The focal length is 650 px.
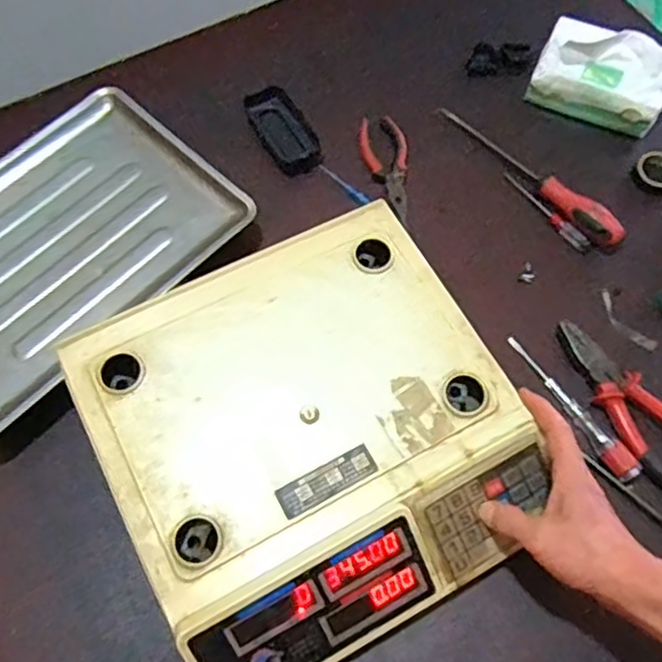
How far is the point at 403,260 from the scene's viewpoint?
23.03 inches

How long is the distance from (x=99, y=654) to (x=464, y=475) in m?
0.334

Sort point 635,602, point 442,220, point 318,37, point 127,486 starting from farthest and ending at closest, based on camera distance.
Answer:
point 318,37, point 442,220, point 127,486, point 635,602

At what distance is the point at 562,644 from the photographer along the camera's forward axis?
534 mm

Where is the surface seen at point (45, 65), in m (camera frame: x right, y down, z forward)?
(-0.646, -0.600, 1.473)

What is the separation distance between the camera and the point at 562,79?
0.721m

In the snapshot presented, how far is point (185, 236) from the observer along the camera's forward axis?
0.660 metres

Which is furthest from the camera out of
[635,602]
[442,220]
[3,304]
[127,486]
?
[442,220]

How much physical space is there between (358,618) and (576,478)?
19.7 cm

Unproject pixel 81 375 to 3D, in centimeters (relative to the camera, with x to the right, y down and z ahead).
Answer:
(-20.6, 3.7, 53.8)

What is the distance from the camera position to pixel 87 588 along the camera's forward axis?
561 mm

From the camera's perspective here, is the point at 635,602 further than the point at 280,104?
No

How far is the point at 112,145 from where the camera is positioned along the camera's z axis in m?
0.703

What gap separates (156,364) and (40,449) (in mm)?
178

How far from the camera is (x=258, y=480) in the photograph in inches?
19.77

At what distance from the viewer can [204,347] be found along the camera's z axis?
547mm

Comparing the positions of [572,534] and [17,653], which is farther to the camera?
[17,653]

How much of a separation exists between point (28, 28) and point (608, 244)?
134.7cm

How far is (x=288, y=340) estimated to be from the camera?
554mm

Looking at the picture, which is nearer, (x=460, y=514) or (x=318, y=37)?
(x=460, y=514)

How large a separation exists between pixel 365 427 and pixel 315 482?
5.9 cm

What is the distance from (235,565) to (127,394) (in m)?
0.163

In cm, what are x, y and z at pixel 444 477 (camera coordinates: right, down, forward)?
(8.9, 11.5, 51.2)
